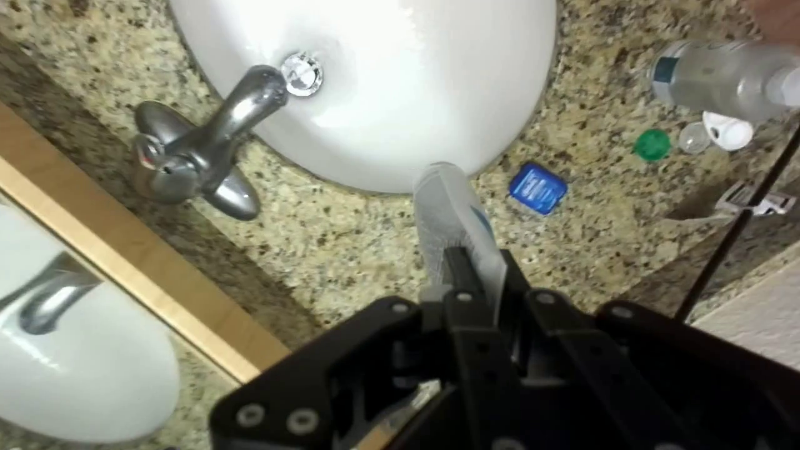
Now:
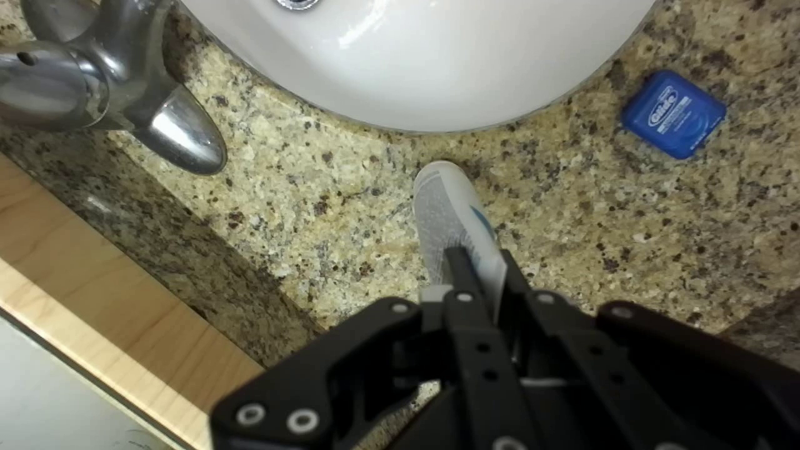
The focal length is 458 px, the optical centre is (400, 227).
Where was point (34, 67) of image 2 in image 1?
[170, 173]
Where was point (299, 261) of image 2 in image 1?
[305, 276]
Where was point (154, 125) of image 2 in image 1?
[217, 192]
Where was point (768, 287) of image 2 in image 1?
[606, 292]
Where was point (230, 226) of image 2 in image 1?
[260, 253]
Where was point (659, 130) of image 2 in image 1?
[529, 198]
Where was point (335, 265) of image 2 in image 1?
[329, 279]
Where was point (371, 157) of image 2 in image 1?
[355, 210]
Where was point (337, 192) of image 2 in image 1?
[332, 232]
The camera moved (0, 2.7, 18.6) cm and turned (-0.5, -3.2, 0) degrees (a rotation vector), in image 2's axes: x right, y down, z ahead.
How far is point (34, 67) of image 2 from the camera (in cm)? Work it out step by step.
In image 1: (170, 173)
Lens distortion: small
Corrected for the turn = (170, 173) rotated by (0.5, 3.2, 0) degrees = (201, 170)
Disparity in x = 201 - 34 = 167 px
Pixels from centre = 201 - 400 = -199 px
Depth = (focal length * move right - pixels from centre * move ahead) / disparity = (458 * 0 - (-199) * 18.6) / 167 = (0 - (-3701.4)) / 167 = 3701.4 / 167 = 22.2 cm
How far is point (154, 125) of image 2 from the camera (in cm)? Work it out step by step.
In image 1: (217, 192)
Lens distortion: small
Corrected for the turn = (217, 192) rotated by (0.5, 3.2, 0) degrees = (246, 189)
Disparity in x = 246 - 154 = 92 px
Pixels from centre = 246 - 400 = -154 px
Depth = (focal length * move right - pixels from centre * move ahead) / disparity = (458 * 0 - (-154) * 18.6) / 92 = (0 - (-2864.4)) / 92 = 2864.4 / 92 = 31.1 cm
